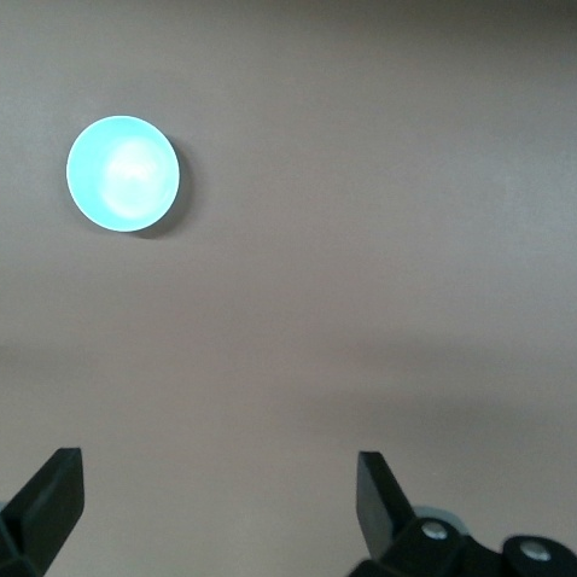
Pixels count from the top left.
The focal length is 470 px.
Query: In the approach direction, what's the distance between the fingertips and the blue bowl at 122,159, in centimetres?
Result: 38.6 cm
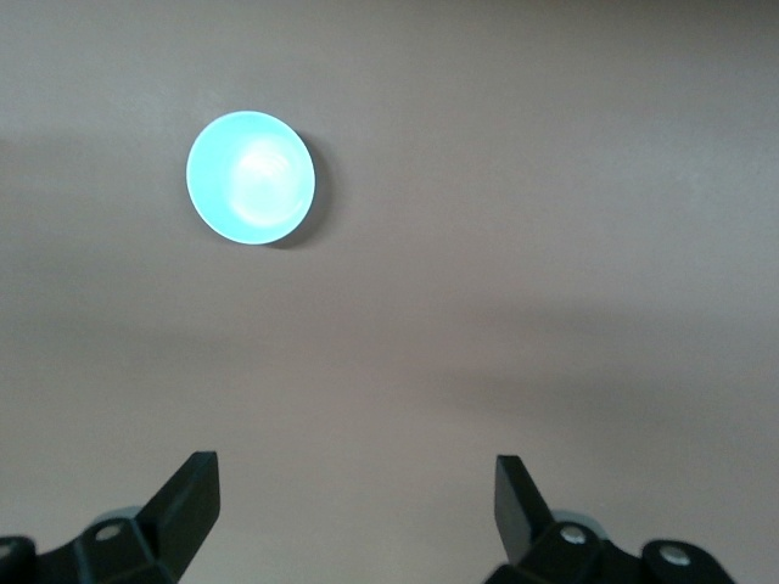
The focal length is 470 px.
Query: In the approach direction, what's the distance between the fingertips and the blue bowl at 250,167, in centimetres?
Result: 32.5 cm
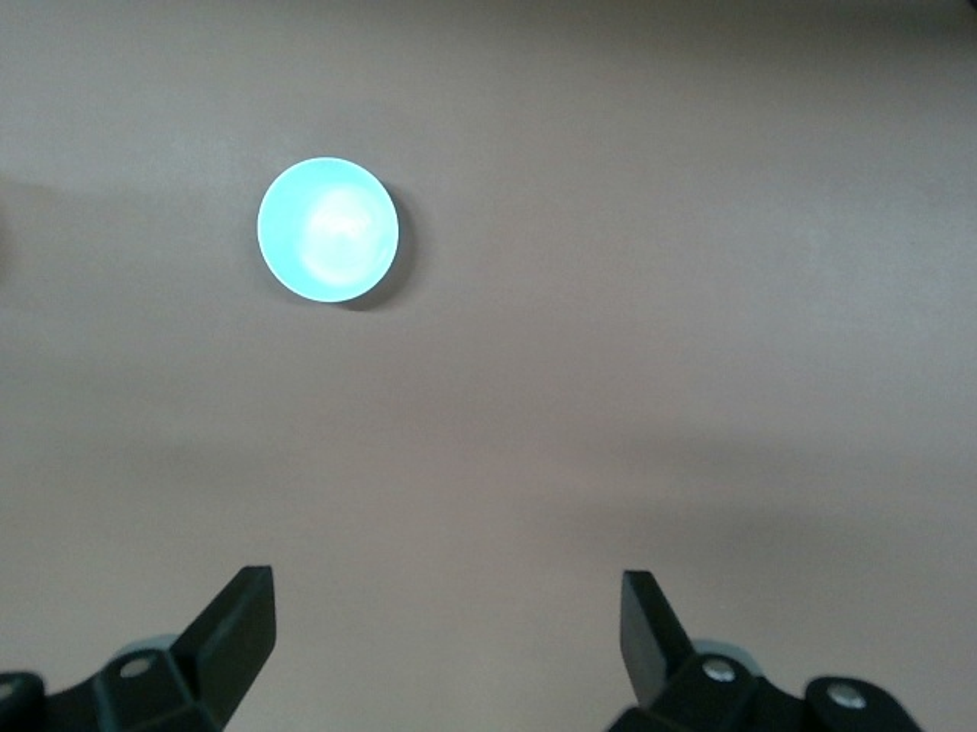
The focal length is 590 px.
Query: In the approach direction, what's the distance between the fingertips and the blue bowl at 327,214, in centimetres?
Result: 39.0 cm
